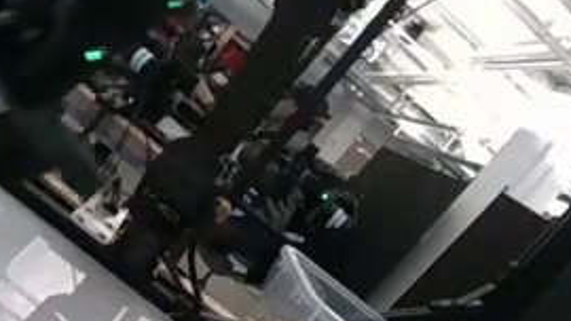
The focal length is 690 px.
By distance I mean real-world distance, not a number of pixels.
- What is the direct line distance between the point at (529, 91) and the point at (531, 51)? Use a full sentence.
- The straight-line distance between the point at (529, 91) and the point at (531, 51) is 25 cm.
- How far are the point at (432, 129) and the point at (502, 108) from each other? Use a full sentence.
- The distance from the point at (432, 129) to the point at (502, 108) is 46 cm.
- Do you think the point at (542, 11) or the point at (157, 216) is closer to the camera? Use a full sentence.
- Measured from the camera, the closer of the point at (542, 11) and the point at (157, 216) is the point at (157, 216).
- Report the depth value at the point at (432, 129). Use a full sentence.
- From the viewpoint of this photo, the point at (432, 129) is 468 cm away.
